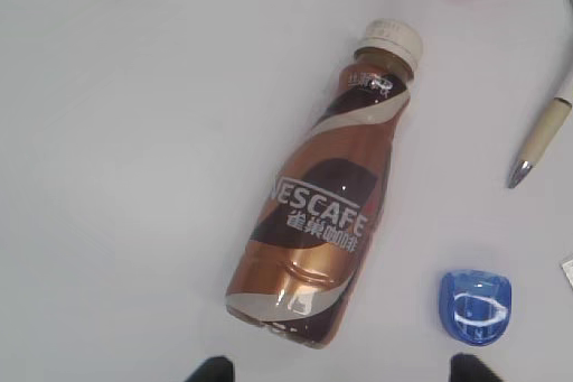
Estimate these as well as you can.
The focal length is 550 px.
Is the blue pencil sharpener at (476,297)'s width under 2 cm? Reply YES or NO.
NO.
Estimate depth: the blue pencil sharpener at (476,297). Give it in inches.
About 12 in.
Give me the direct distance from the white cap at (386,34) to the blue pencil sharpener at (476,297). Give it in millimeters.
About 143 mm.
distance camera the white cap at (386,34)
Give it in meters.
About 0.27 m.
